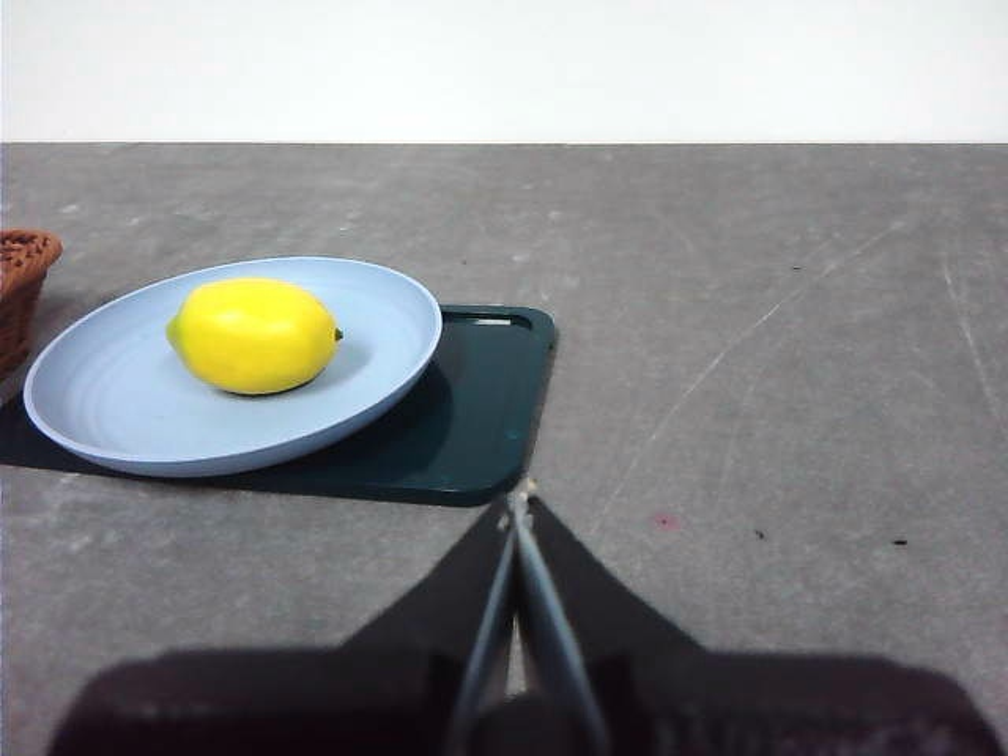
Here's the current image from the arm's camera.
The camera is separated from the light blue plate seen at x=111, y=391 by 36.0 cm.
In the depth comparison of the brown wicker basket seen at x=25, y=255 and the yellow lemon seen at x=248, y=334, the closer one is the yellow lemon.
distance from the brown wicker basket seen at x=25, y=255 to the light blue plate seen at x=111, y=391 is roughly 9.6 cm
